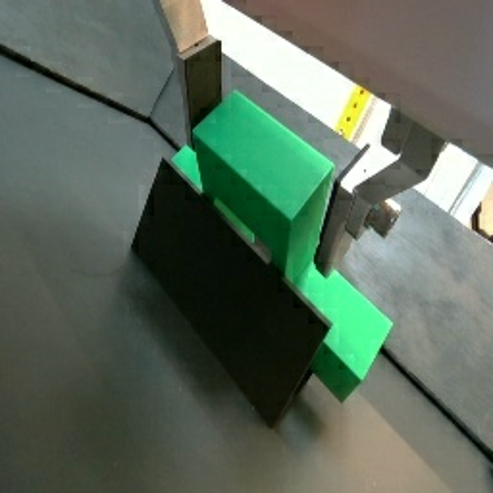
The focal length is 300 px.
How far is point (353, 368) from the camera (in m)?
0.149
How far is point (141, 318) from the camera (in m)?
0.150
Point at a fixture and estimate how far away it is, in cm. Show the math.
Pixel: (230, 301)
Endpoints: (189, 319), (256, 258)
Size in pixels = √((256 - 189)² + (319 - 258)²) = 91 px
True size ≈ 4.9 cm
Depth = focal length × true size / size in pixels = 300 × 4.9 / 91 = 16.2 cm
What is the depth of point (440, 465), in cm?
22.0
